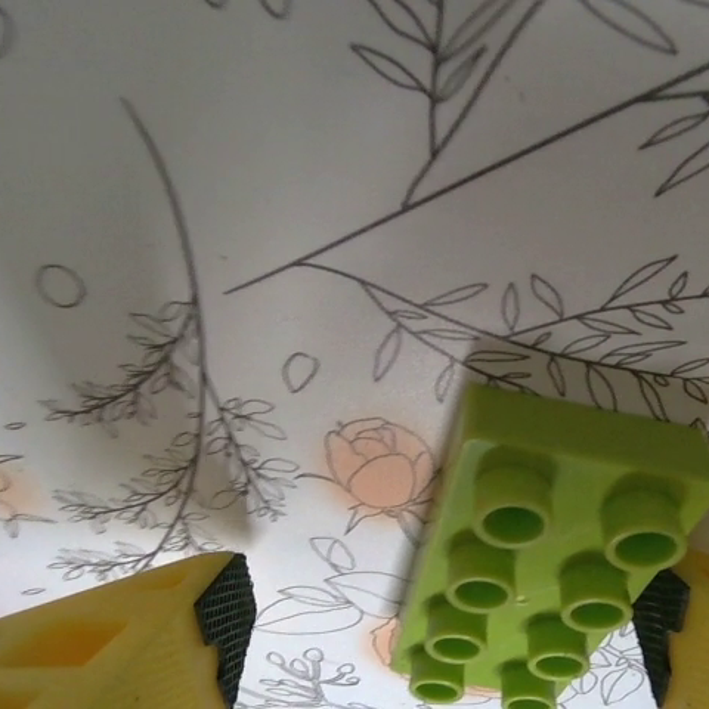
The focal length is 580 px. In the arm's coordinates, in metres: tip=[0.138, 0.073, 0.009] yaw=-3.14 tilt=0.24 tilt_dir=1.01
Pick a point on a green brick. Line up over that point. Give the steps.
Green brick: at (563, 548)
Where the gripper would land: (441, 573)
Error right in the picture ≈ 0.016 m
Error up in the picture ≈ 0.019 m
Picture right, in the arm's axes = (cos(yaw), sin(yaw)) = (cos(-3.14), sin(-3.14)) = (-1.000, -0.002)
Picture up, in the arm's axes = (-sin(yaw), cos(yaw)) = (0.002, -1.000)
Move = error right * picture right + error up * picture up = 0.016 * (-1.000, -0.002) + 0.019 * (0.002, -1.000) = (-0.016, -0.019) m
New position = tip + move = (0.138, 0.073) + (-0.016, -0.019) = (0.122, 0.054) m
Length of the move = sqrt((-0.016)^2 + (-0.019)^2) = 0.025 m
Lined up to begin with (within 0.02 m)? 0.025 >= 0.02, so no
